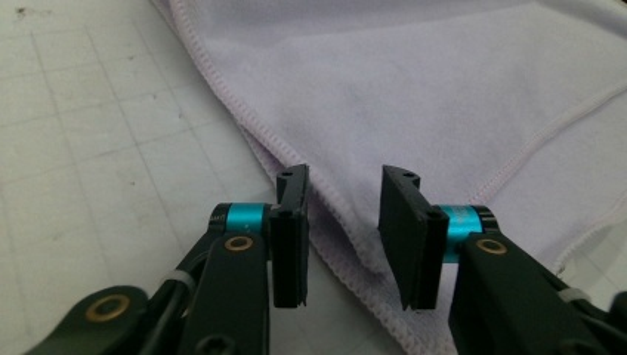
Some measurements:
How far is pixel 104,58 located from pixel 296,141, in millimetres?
92 millimetres
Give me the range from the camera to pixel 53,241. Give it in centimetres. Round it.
9 centimetres
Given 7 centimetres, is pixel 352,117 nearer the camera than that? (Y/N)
N
